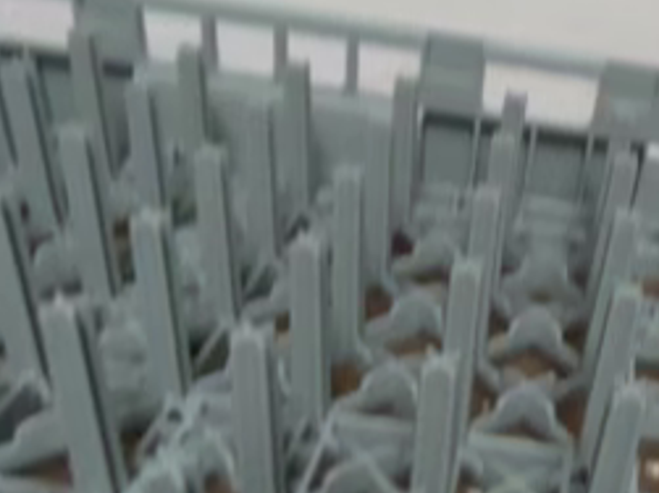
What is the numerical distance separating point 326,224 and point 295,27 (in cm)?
10.7

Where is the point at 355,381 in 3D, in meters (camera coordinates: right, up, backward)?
(0.012, -0.056, -0.360)

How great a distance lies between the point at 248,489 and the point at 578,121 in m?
0.290

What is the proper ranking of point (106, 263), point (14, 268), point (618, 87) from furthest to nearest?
1. point (618, 87)
2. point (106, 263)
3. point (14, 268)

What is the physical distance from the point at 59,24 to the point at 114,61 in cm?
10.3

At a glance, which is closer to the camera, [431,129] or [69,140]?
[69,140]

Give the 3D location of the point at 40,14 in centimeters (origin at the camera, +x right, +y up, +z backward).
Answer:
(-17.4, 14.4, -60.3)

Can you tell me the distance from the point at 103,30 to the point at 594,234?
28.9 cm

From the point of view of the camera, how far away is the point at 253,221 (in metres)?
0.445

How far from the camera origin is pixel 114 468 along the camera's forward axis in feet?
0.961

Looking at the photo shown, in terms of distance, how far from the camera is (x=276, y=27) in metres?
0.479

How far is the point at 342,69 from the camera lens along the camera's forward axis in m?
0.554

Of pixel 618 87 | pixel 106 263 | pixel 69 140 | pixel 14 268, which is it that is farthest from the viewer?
pixel 618 87

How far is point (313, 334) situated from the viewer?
30.8 centimetres

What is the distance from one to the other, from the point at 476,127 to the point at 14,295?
0.815 feet

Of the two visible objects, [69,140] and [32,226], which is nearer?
[69,140]

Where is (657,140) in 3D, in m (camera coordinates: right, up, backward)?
(0.175, 0.058, -0.438)

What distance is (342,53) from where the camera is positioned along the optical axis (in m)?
0.553

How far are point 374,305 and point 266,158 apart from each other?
89 mm

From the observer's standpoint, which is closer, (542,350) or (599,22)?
(542,350)

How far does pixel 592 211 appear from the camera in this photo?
0.463 meters

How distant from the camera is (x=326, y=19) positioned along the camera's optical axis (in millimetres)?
473

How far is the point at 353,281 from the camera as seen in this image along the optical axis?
0.361m
